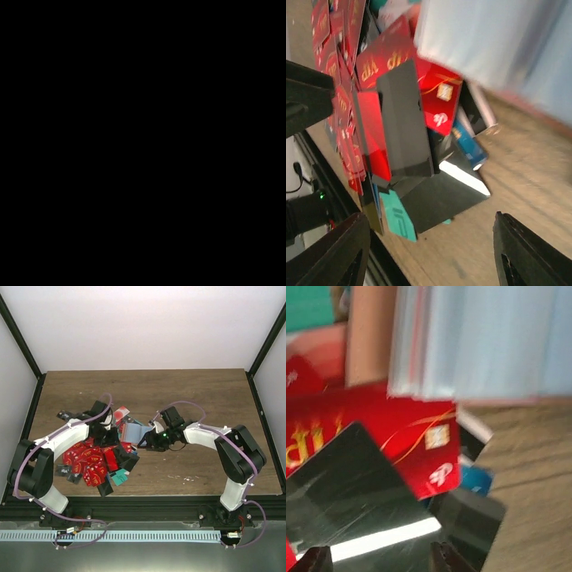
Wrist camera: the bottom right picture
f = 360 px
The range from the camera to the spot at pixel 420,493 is 15.9 centimetres.
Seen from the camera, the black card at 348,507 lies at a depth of 14.1 centimetres.
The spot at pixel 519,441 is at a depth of 19.4 centimetres.
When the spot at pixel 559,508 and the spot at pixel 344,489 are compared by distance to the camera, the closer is the spot at pixel 344,489.
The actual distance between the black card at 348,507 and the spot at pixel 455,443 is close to 5.5 centimetres.
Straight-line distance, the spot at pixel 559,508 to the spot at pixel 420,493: 10.7 centimetres.
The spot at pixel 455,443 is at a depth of 16.3 centimetres.
